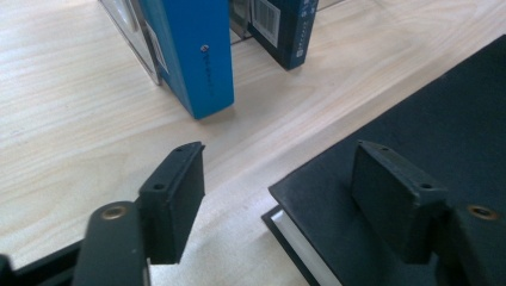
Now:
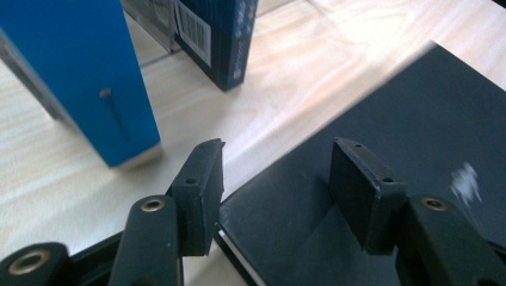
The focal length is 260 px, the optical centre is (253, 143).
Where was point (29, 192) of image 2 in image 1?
[139, 132]
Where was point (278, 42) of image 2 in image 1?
[337, 31]
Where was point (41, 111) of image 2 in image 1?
[147, 78]
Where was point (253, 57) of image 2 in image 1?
[313, 44]
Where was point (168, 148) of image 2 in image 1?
[239, 111]
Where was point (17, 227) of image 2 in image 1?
[131, 154]
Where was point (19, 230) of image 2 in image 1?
[133, 157]
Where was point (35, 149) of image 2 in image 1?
[143, 104]
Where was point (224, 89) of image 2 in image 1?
[287, 69]
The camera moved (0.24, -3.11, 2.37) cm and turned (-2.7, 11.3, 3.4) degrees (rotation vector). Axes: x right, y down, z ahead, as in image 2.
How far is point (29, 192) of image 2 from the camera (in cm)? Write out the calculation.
Match in image 1: (139, 132)
Lens distortion: small
Without the rotation = (139, 132) rotated by (2.7, -11.3, -3.4) degrees = (70, 127)
Parallax in y = 127 − 192 = -65 px
Pixels from centre = 127 − 143 = -16 px
Depth = (focal length × move down − pixels from centre × move ahead) ÷ parallax = (260 × (-3.11) − (-16) × 2.37) ÷ (-65) = (-808.6 − (-37.92)) ÷ (-65) = -770.68 ÷ (-65) = 11.9 cm
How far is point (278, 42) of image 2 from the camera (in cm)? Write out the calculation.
Match in image 1: (337, 31)
Lens distortion: small
Without the rotation = (337, 31) rotated by (2.7, -11.3, -3.4) degrees = (277, 18)
Parallax in y = 18 − 42 = -24 px
Pixels from centre = 18 − 143 = -125 px
Depth = (focal length × move down − pixels from centre × move ahead) ÷ parallax = (260 × (-3.11) − (-125) × 2.37) ÷ (-24) = (-808.6 − (-296.25)) ÷ (-24) = -512.35 ÷ (-24) = 21.3 cm
